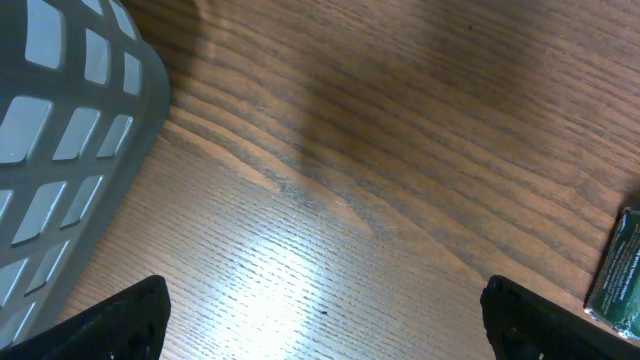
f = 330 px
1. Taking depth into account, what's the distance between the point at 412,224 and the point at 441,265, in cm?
Roughly 3.0 centimetres.
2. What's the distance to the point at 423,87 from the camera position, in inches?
Roughly 7.4 inches.
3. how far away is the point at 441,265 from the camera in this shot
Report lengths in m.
Roughly 0.191 metres.
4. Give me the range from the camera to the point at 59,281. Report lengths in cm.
Roughly 18.7 centimetres.
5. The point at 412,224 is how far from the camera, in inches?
Roughly 7.5 inches.
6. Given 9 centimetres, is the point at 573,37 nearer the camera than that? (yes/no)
No.
